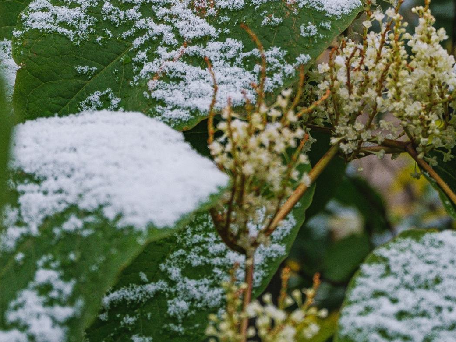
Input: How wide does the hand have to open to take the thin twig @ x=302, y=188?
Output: ~0.004 meters.
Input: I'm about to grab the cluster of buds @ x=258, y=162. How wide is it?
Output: ~0.032 meters.
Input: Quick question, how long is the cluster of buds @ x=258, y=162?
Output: ~0.062 meters.
